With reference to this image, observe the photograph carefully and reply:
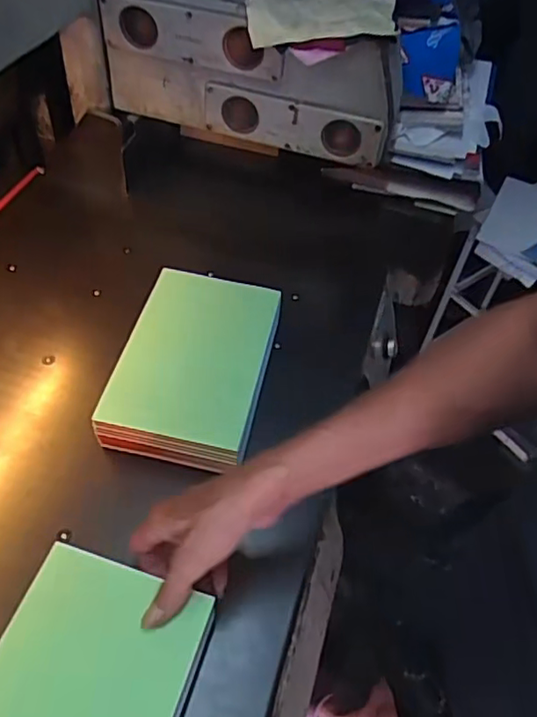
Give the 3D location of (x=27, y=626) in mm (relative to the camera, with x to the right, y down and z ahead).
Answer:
(-181, 201, 453)

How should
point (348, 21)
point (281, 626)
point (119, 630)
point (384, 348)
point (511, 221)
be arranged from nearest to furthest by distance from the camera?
point (119, 630), point (281, 626), point (348, 21), point (384, 348), point (511, 221)

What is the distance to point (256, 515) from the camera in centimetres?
44.7

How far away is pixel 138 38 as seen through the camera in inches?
28.71

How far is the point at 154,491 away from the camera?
0.592m

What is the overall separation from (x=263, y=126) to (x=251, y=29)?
5.25 inches

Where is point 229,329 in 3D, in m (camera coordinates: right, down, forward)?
(-0.043, -0.033, 0.652)

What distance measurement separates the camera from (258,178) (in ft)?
3.090

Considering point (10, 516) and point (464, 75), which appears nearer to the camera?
point (10, 516)

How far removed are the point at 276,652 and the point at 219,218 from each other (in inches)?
23.98

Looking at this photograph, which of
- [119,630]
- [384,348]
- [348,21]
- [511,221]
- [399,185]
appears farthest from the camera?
[511,221]

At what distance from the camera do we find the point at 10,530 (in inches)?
21.62

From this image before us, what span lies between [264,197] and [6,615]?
668 millimetres

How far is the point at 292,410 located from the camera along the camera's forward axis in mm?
718

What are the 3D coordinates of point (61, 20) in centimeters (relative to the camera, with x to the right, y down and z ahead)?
(-24.6, -40.2, 68.5)

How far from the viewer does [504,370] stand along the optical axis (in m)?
0.406

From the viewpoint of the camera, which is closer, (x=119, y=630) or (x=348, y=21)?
(x=119, y=630)

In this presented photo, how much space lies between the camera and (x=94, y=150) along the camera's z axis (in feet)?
2.657

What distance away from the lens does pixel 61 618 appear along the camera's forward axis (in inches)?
18.07

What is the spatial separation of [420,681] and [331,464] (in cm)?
18.2

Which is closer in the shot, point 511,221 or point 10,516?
point 10,516

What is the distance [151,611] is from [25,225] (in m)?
0.559

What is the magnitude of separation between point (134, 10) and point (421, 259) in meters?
0.502
